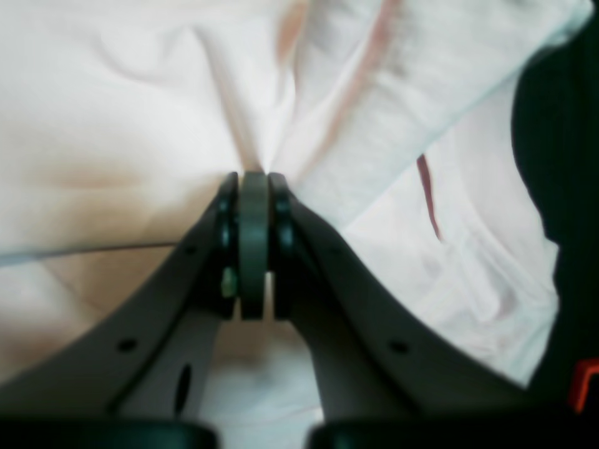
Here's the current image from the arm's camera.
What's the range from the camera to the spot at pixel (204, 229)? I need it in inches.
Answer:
Approximately 3.5 inches.
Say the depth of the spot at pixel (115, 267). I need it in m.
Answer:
Approximately 0.125 metres.
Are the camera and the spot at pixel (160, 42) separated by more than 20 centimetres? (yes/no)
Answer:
No.
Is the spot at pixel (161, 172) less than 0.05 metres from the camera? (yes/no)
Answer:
No.
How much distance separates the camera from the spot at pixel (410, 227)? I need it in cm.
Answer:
Approximately 14.9 centimetres.
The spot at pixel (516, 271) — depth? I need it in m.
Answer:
Approximately 0.163 metres.
